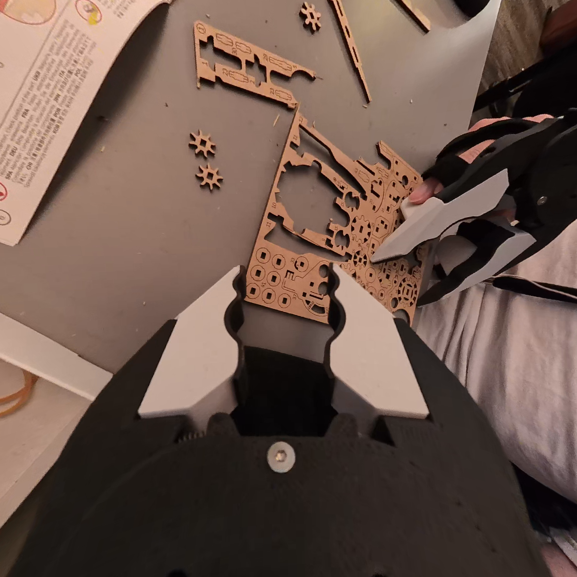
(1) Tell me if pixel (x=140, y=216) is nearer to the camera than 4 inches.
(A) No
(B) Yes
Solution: A
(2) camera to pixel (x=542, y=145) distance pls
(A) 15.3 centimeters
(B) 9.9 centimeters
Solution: A
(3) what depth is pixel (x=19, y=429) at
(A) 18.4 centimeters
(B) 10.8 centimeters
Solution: B
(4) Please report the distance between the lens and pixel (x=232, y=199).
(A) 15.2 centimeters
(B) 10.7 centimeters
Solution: A
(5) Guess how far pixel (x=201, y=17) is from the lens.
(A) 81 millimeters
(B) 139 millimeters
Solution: B
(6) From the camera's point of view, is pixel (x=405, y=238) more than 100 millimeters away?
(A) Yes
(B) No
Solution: A
